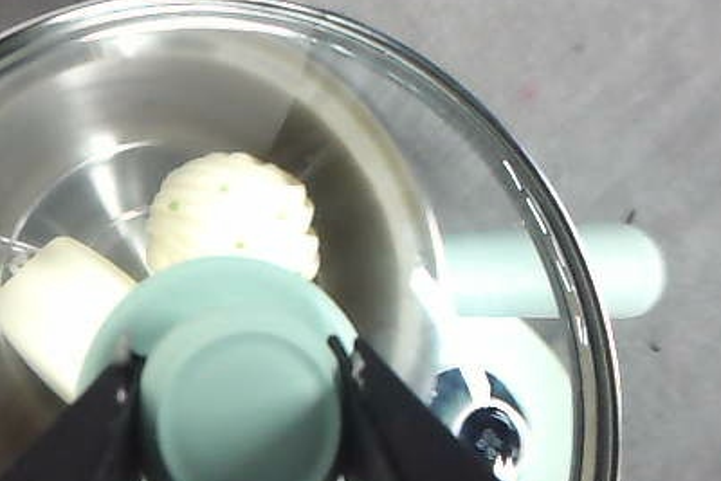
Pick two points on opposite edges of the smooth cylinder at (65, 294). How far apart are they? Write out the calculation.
True size ≈ 3.7 cm
Edge pixels: (24, 361), (93, 251)
Size in pixels = √((93 − 24)² + (361 − 251)²) = 130 px
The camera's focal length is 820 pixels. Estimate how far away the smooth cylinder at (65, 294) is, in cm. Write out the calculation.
Depth = focal length × true size / size in pixels = 820 × 3.7 / 130 = 23.3 cm
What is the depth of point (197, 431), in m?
0.10
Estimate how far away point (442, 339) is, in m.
0.23
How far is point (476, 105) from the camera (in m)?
0.17
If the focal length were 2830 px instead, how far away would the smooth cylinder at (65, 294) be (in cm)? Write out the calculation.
Depth = focal length × true size / size in pixels = 2830 × 3.7 / 130 = 80.5 cm
